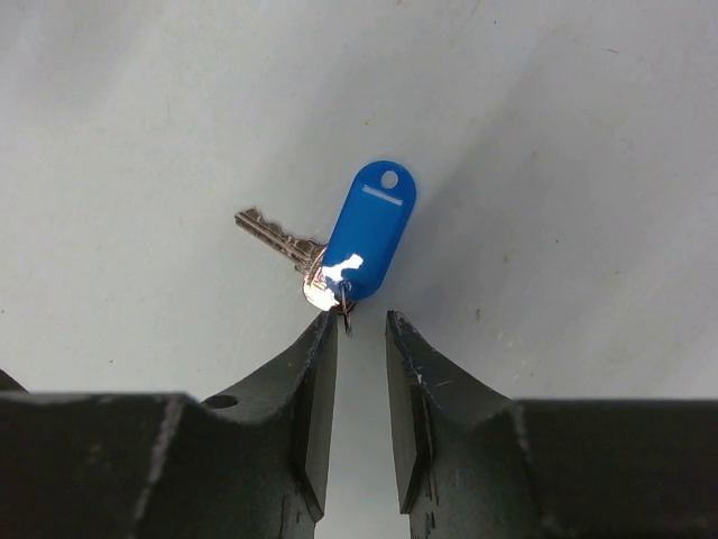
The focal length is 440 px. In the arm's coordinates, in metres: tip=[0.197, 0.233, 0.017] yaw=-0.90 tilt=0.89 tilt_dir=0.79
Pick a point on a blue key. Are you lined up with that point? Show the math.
Blue key: at (379, 201)
Going straight down, the gripper lands at: (363, 320)
Gap right in the picture ≈ 0.006 m
Gap up in the picture ≈ 0.041 m
Picture right, in the arm's axes = (cos(yaw), sin(yaw)) = (cos(-0.90), sin(-0.90)) = (0.622, -0.783)
Picture up, in the arm's axes = (-sin(yaw), cos(yaw)) = (0.783, 0.622)
Move = gap right × picture right + gap up × picture up = 0.006 × (0.622, -0.783) + 0.041 × (0.783, 0.622) = (0.036, 0.021) m
Target = tip + move = (0.197, 0.233) + (0.036, 0.021) = (0.233, 0.254) m
Length of the move = √(0.036² + 0.021²) = 0.042 m
Lined up (within 0.02 m)? 0.042 ≥ 0.02, so no
